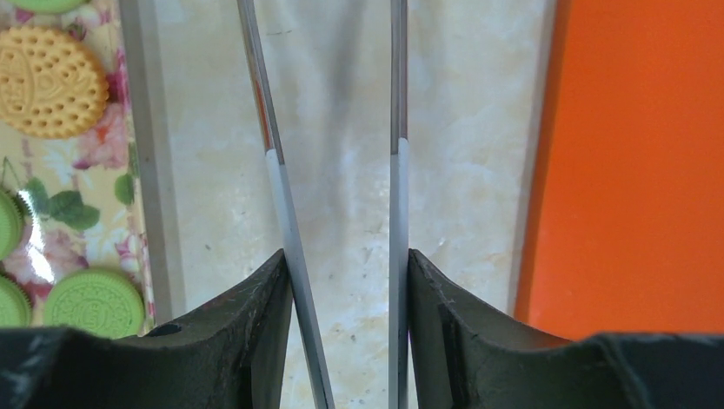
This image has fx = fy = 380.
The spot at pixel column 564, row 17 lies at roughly 214 mm from the camera.
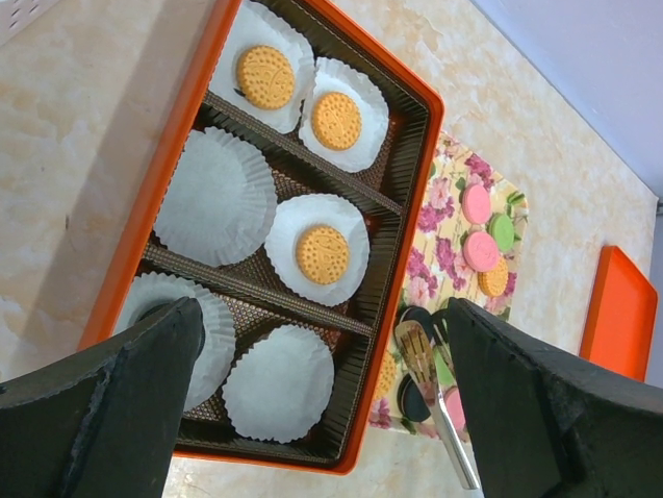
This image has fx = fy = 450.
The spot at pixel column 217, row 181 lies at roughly 326 mm from the camera.
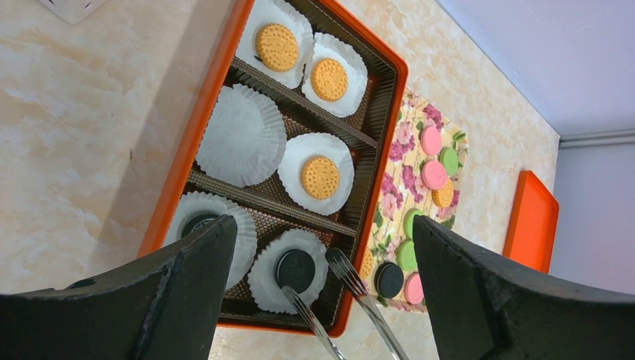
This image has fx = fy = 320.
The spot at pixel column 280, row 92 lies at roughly 303 mm from the camera.
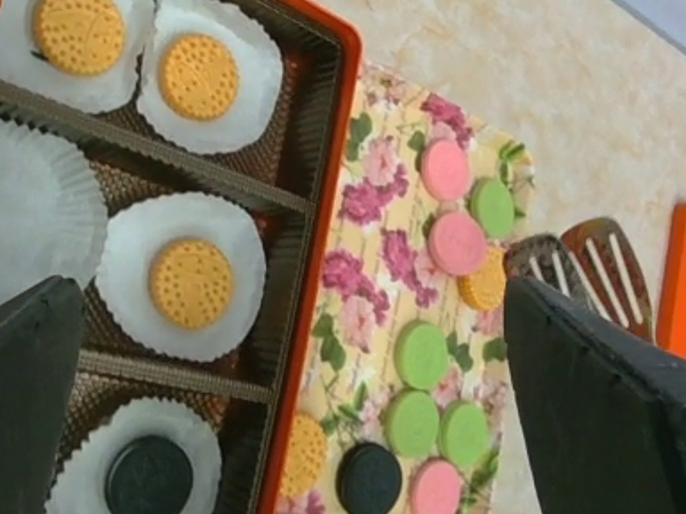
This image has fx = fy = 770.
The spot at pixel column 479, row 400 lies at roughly 578 mm from the camera.
